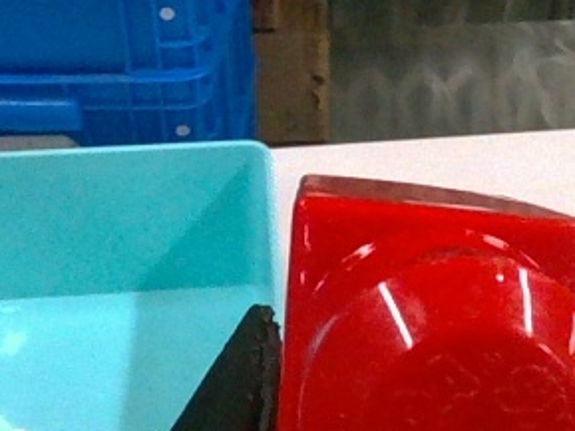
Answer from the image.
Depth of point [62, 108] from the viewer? ~66.8 centimeters.
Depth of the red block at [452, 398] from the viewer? ~6.5 centimeters.
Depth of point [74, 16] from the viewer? ~64.2 centimeters.
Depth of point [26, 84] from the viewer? ~66.8 centimeters.
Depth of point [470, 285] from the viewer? ~6.8 centimeters.
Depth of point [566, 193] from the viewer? ~60.2 centimeters.
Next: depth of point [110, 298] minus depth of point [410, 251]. ~42.0 centimeters.
